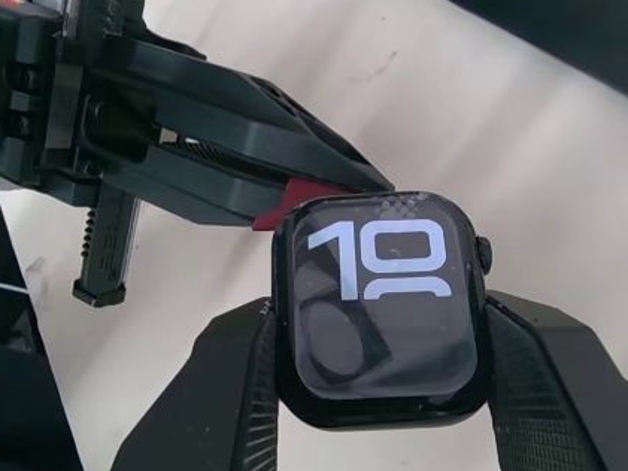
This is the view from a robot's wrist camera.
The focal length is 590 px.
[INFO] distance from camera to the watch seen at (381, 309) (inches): 3.7
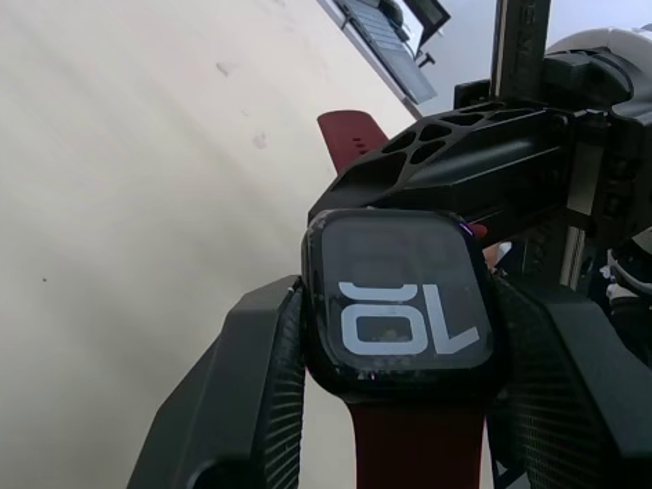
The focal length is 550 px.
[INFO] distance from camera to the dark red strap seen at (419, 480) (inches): 3.3
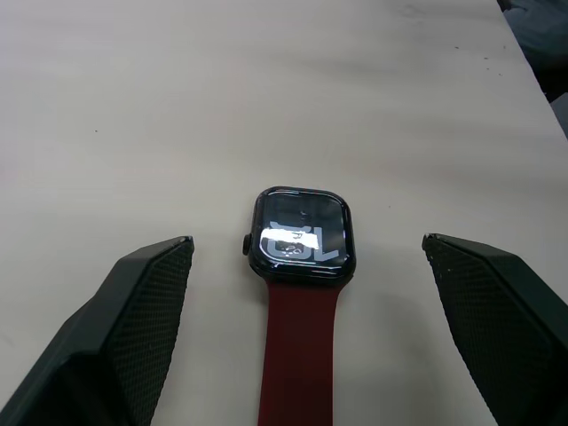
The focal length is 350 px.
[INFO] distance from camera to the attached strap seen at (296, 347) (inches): 4.0
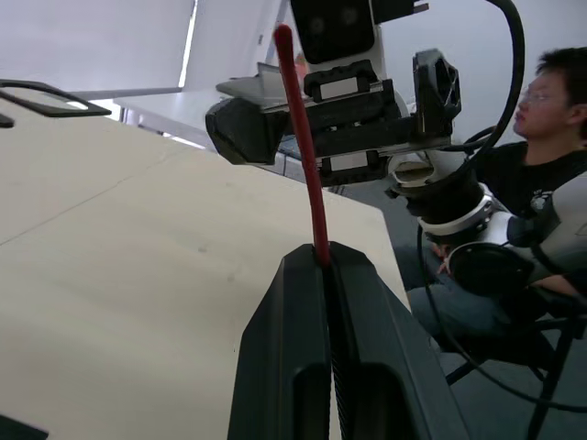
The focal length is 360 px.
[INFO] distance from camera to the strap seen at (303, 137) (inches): 3.1
